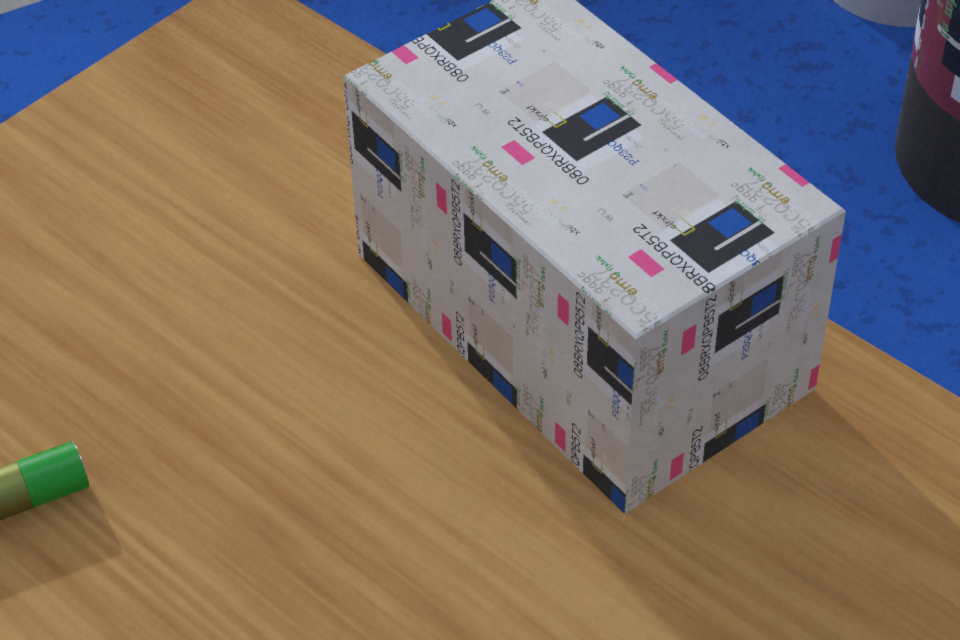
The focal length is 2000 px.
(1) What's the spatial distance between the box at column 591, row 238 and the point at column 549, row 21? No need to be exact.
Solution: 4 in.
(2) Depth to the box at column 591, row 238, please. No need to be exact.
Solution: 21 in.
(3) What's the camera depth reading for the point at column 587, row 114? No need to be exact.
Solution: 22 in.
